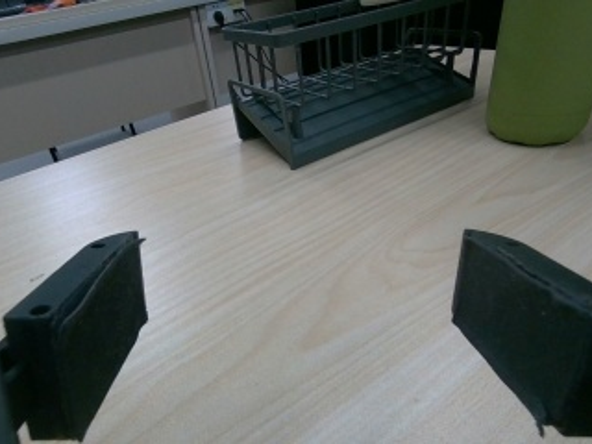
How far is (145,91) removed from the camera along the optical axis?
1527 millimetres

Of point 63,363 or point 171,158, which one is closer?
point 63,363

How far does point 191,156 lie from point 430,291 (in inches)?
10.33

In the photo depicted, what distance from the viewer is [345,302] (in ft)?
0.664

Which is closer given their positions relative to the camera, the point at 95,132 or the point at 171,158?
the point at 171,158

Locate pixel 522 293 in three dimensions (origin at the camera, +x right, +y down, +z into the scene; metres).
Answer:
(0.042, 0.013, 0.078)

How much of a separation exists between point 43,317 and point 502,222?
0.248 meters

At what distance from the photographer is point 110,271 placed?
7.8cm

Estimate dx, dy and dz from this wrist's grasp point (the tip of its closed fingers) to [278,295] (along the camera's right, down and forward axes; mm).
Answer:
(-11, 31, 98)

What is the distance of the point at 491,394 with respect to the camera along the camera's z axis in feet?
0.513

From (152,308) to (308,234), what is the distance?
10.3cm

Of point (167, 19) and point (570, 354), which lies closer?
point (570, 354)

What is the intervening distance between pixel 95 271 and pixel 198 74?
1714 mm

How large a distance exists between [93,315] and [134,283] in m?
0.019

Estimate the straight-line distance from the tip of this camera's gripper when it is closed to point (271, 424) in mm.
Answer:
80

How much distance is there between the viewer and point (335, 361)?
0.570 ft

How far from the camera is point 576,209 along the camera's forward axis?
0.823ft

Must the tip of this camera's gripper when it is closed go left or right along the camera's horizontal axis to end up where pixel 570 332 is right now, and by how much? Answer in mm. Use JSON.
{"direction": "right", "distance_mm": 43}

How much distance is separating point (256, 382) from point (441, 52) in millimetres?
380

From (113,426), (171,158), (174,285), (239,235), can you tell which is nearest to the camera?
(113,426)

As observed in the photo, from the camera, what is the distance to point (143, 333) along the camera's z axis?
0.196 metres

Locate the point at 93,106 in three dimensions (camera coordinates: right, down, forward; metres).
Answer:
(-0.754, -0.430, 1.437)

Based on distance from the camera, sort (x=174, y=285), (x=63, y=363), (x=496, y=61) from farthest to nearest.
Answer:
(x=496, y=61) > (x=174, y=285) > (x=63, y=363)

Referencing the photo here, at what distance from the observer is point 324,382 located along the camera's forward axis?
0.166m

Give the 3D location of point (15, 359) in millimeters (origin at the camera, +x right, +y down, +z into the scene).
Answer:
(-45, 22, 60)

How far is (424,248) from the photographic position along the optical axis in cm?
23.3

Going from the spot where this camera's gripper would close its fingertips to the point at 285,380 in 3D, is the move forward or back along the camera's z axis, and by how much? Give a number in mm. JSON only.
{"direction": "forward", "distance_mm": 54}
